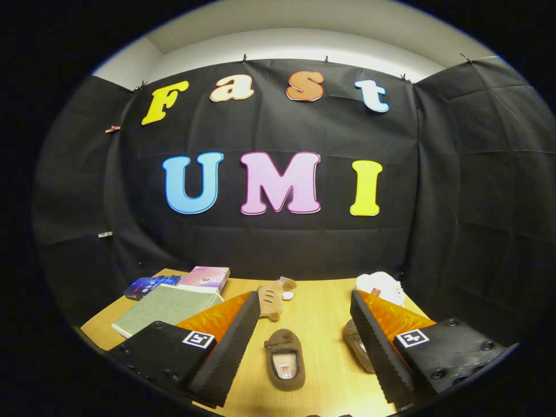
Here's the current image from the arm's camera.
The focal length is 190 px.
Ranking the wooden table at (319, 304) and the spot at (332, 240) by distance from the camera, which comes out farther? spot at (332, 240)
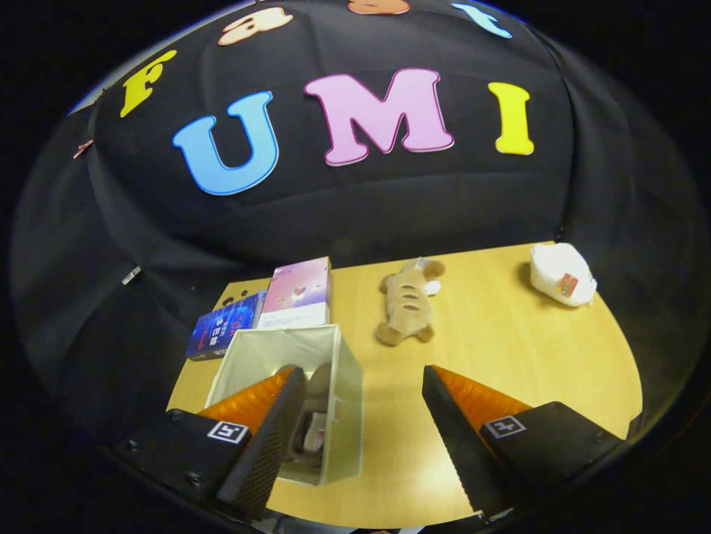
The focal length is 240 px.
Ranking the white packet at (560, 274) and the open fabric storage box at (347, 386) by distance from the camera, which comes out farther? white packet
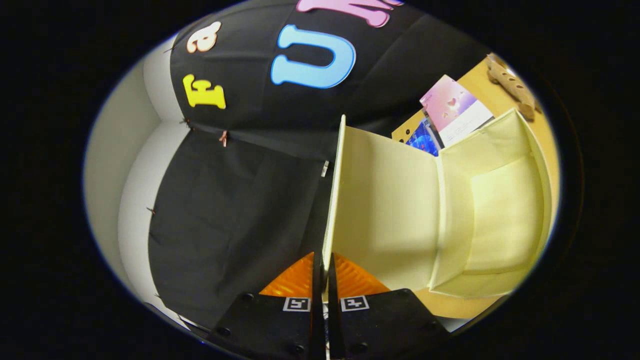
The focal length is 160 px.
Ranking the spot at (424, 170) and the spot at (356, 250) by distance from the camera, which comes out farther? spot at (424, 170)
